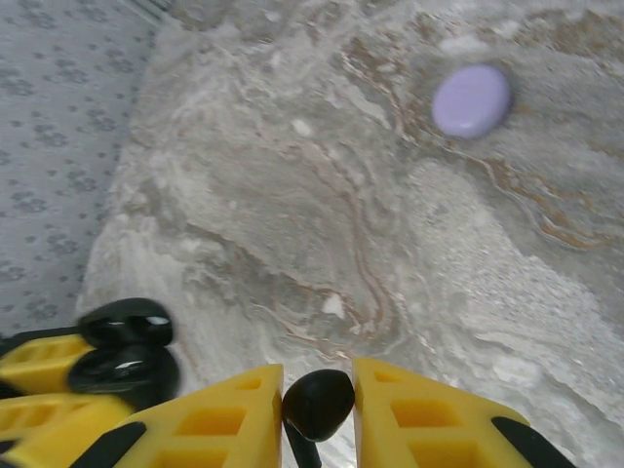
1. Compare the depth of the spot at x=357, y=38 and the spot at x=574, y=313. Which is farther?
The spot at x=357, y=38
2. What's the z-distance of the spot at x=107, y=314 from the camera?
~17.1 cm
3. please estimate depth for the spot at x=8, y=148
~58.6 cm
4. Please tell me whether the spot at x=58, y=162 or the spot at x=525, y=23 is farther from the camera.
The spot at x=58, y=162
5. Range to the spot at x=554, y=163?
~22.3 cm
